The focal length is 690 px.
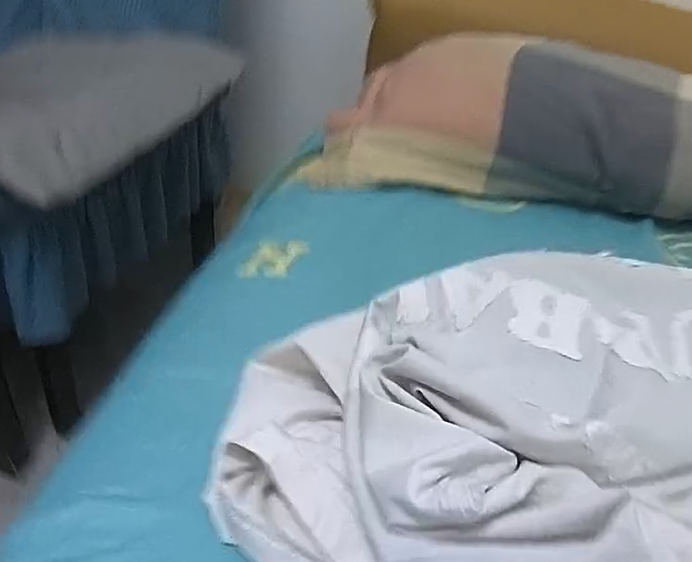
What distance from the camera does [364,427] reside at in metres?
0.292

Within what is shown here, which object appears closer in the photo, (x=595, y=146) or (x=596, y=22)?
(x=595, y=146)

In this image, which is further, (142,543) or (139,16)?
(139,16)

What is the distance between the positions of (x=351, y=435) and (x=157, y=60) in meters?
0.684

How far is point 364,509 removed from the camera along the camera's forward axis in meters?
0.271

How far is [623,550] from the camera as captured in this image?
0.222m

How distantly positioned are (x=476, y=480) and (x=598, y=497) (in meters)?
0.049

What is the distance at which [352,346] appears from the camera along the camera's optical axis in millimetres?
367

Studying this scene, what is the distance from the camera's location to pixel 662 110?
59.3cm

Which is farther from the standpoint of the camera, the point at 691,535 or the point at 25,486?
the point at 25,486

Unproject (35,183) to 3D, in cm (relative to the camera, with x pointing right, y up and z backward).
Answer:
(-30.0, 10.5, -61.5)

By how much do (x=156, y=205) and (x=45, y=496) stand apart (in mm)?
607

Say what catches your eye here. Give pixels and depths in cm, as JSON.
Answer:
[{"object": "crumpled grey shirt", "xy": [486, 447], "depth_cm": 27.2}, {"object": "teal bed", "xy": [126, 484], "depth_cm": 32.6}]

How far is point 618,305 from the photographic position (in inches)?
14.65

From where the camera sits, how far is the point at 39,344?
793 millimetres

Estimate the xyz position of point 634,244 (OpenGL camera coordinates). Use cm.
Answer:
(24.7, 3.9, -56.0)

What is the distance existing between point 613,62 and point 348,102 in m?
0.526

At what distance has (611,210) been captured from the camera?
1.969 ft
